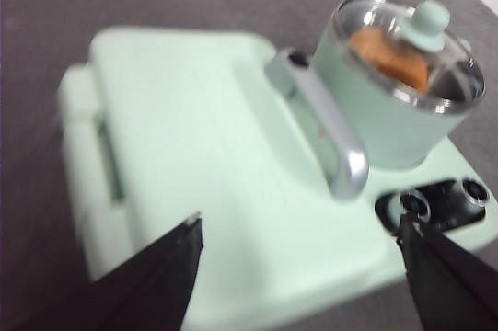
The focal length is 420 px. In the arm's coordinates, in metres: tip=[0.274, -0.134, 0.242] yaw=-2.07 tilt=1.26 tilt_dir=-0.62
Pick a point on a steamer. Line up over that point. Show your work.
Steamer: pixel (397, 121)
Going straight down, the gripper lands: below the image
Gap right in the image ≈ 0.112 m
Gap up in the image ≈ 0.192 m
Image right, in the arm's axes = (cos(yaw), sin(yaw)) = (cos(-2.07), sin(-2.07)) = (-0.479, -0.878)
Image up, in the arm's axes = (-sin(yaw), cos(yaw)) = (0.878, -0.479)
Move = gap right × image right + gap up × image up = 0.112 × (-0.479, -0.878) + 0.192 × (0.878, -0.479) = (0.115, -0.190) m
New position = tip + move = (0.274, -0.134) + (0.115, -0.190) = (0.389, -0.324) m
Length of the move = √(0.115² + (-0.190)²) = 0.222 m
Lined up before the move (within 0.02 m)? 0.222 ≥ 0.02, so no
